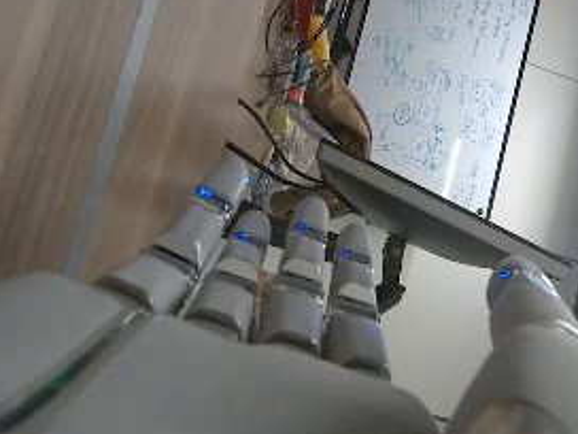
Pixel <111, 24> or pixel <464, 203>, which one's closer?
Pixel <111, 24> is nearer the lens.

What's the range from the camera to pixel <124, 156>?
About 11.4 inches.

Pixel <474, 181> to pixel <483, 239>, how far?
Just about 58.3 inches.

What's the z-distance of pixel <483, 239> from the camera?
About 22.1 inches.

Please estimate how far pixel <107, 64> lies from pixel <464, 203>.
Roughly 73.6 inches in a straight line.

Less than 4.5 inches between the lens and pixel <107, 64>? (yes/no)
No.

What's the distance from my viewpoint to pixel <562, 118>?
I'd say 81.8 inches.

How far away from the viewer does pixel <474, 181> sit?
It's about 75.7 inches away.

